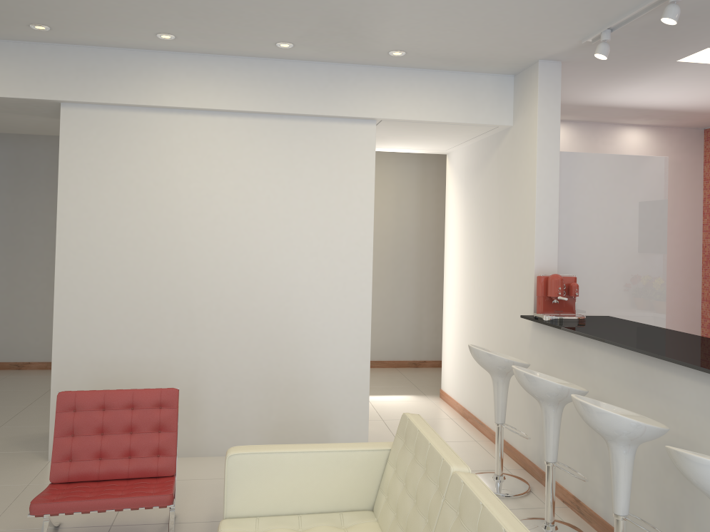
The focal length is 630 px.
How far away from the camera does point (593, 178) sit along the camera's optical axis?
5.13 m

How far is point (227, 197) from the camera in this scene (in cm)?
505

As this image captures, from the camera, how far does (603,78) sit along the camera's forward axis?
5.32 m

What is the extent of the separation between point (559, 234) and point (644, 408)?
1.88 meters

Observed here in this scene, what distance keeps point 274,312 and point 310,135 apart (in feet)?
4.86

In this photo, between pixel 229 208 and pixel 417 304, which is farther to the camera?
pixel 417 304

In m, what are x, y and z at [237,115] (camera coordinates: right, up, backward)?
(-0.95, 1.21, -5.03)

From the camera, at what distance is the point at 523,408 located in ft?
16.7

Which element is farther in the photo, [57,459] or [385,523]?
[57,459]

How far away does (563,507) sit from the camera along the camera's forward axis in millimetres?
4352

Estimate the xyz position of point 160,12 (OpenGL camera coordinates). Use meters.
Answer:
(-1.26, 1.64, -3.99)

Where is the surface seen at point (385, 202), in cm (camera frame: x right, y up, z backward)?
(43, 89, -876)

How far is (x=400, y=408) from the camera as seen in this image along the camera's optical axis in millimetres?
6721

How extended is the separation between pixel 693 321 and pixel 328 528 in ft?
20.3

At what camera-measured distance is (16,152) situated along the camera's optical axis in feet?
26.1

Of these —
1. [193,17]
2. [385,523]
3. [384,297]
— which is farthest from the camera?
[384,297]

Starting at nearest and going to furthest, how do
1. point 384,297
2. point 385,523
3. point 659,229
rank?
point 385,523 → point 659,229 → point 384,297

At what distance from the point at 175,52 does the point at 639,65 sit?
3.66 metres

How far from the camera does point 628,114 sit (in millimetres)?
6768

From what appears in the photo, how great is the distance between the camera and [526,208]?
5.05 meters

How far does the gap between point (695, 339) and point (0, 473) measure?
15.8 feet

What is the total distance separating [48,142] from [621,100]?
683cm

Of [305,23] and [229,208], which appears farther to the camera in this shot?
[229,208]
